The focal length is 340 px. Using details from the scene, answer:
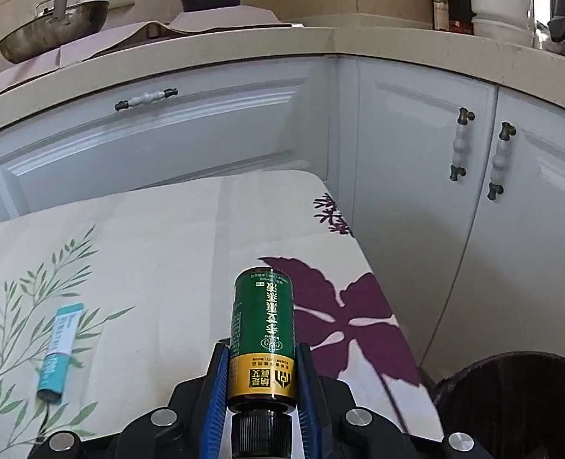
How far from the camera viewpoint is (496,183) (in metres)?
0.413

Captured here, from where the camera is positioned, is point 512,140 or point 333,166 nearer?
point 512,140

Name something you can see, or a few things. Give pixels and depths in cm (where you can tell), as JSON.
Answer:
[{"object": "bin", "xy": [551, 442]}, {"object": "floral worktop", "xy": [164, 223], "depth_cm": 30.1}]

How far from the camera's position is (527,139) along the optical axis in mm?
355

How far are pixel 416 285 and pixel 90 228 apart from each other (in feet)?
2.004

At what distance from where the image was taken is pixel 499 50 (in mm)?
326

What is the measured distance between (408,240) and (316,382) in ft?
2.027

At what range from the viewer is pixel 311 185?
34.9 cm

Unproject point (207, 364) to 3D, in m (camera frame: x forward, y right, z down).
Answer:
(0.169, -0.041, 0.073)

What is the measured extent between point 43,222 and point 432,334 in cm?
72.6

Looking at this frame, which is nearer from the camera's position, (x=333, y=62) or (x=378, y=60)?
(x=378, y=60)

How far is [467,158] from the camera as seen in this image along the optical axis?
0.462m

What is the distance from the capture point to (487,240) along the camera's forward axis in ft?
1.533

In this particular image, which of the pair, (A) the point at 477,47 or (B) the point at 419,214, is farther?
(B) the point at 419,214

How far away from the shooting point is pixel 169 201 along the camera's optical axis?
13.34 inches

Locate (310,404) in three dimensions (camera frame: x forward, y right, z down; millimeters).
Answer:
(81, 8, 46)

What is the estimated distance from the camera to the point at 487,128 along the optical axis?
1.349ft

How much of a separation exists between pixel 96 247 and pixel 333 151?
0.633 m
